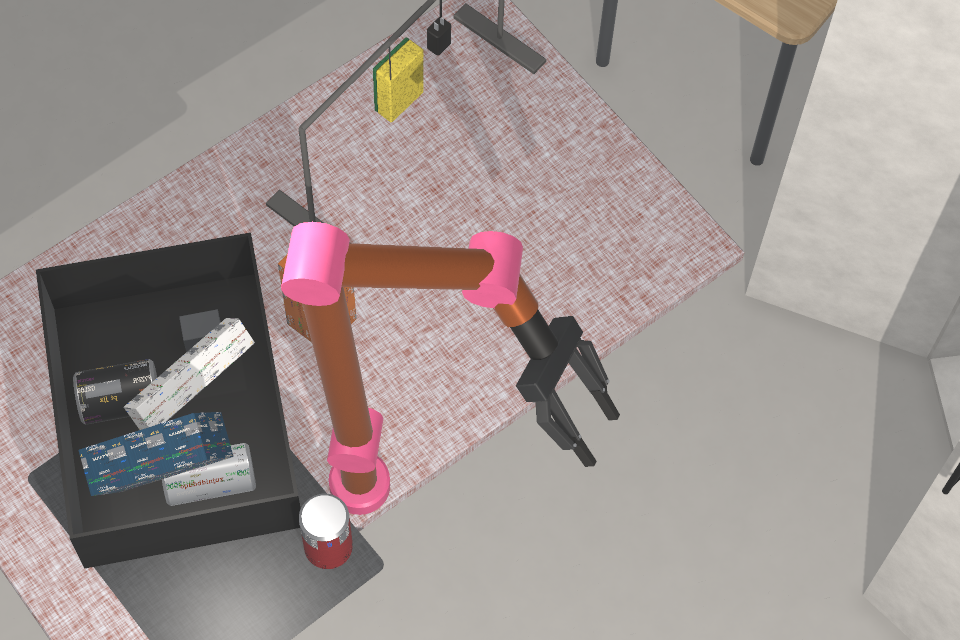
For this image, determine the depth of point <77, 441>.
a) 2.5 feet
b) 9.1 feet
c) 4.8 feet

b

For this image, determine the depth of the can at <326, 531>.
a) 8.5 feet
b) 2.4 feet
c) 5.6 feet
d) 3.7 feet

a

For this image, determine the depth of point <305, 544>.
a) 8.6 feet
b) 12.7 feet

a

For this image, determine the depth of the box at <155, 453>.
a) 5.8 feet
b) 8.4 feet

b

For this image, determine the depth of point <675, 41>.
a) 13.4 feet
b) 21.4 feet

a

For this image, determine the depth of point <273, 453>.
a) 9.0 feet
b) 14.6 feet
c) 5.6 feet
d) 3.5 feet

a

